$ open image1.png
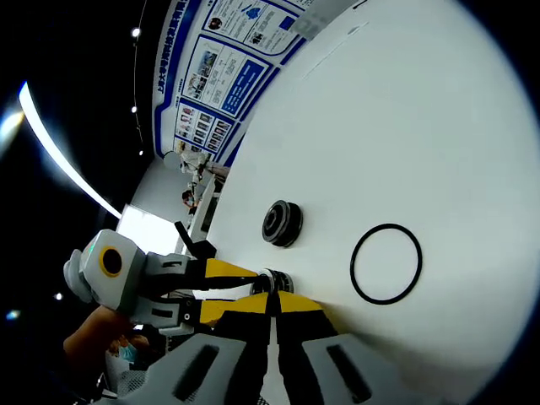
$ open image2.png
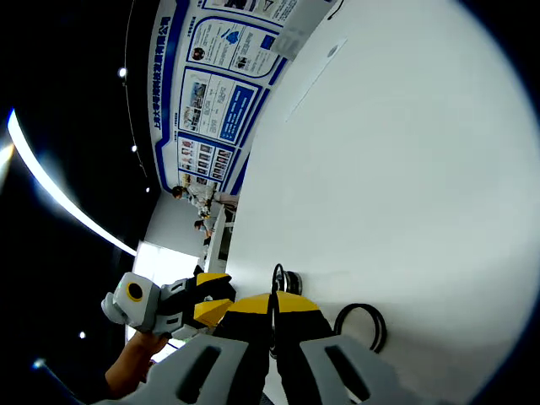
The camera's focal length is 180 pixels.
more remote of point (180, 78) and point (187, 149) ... Point (187, 149)
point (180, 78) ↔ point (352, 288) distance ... 2.63 m
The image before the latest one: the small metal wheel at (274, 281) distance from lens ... 0.13 m
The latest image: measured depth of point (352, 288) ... 0.12 m
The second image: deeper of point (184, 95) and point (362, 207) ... Point (184, 95)
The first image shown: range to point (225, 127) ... 2.76 m
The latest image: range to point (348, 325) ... 0.10 m
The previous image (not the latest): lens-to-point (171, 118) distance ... 2.60 m
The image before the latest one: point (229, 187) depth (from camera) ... 0.57 m
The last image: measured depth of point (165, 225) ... 3.75 m
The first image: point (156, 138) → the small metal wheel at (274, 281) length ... 4.28 m
